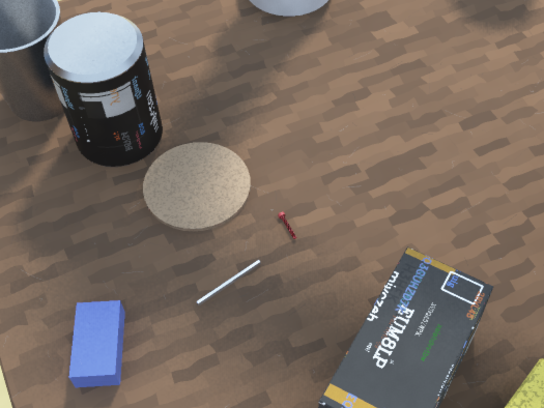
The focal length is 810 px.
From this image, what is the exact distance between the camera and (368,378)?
1.611 feet

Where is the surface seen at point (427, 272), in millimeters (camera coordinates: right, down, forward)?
(103, 46, 532)

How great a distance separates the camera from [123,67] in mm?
603

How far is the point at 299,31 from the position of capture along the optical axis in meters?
0.773

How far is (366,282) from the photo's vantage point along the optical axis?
616 millimetres

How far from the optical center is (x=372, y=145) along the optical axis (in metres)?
0.692

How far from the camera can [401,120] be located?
27.83 inches

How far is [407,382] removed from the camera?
489 millimetres

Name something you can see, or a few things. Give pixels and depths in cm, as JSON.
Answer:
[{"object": "block", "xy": [97, 344], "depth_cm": 57.4}, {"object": "can", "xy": [105, 87], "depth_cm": 60.5}]

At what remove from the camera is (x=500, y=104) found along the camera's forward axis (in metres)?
0.714
